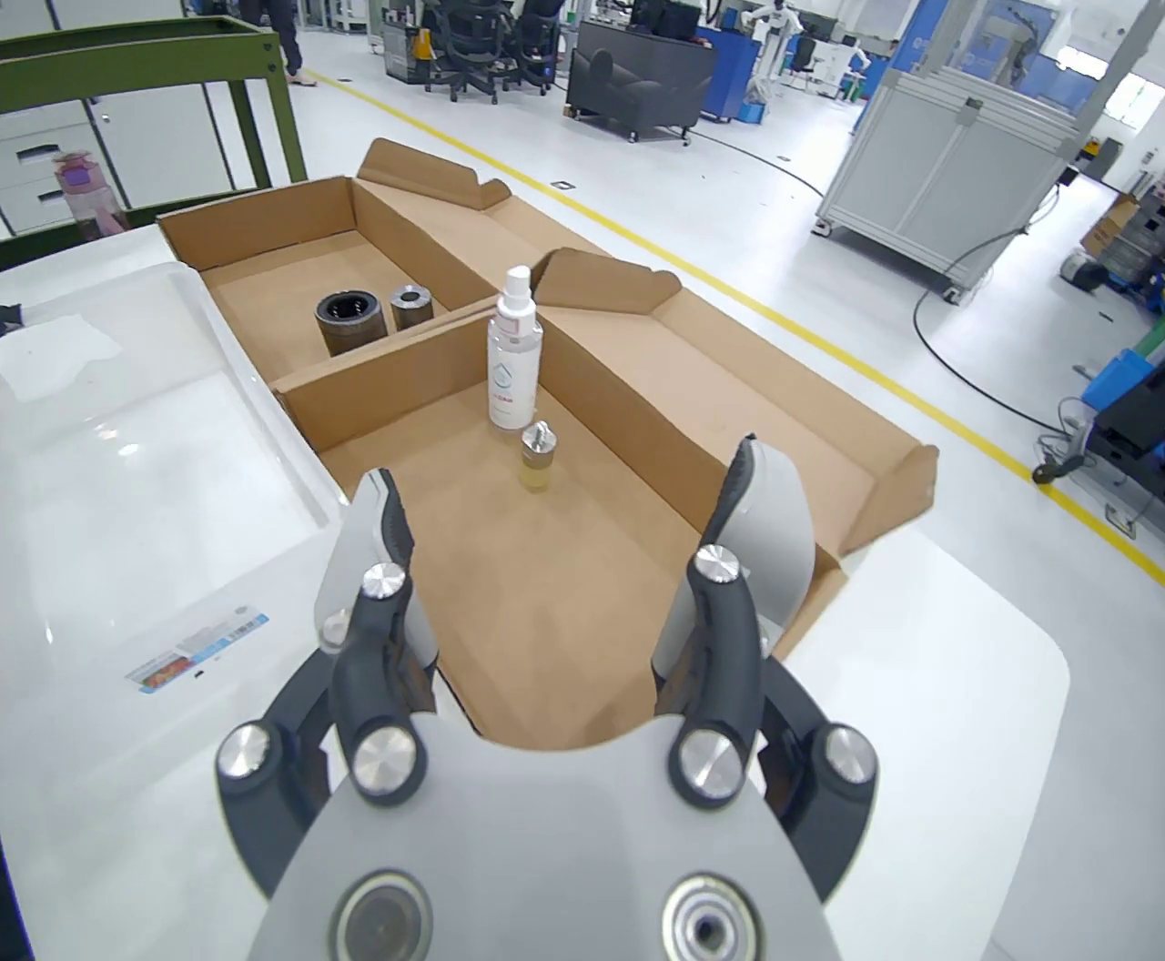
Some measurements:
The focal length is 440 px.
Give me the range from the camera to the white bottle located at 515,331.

30.0 cm

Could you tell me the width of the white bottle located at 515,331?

3.8 cm

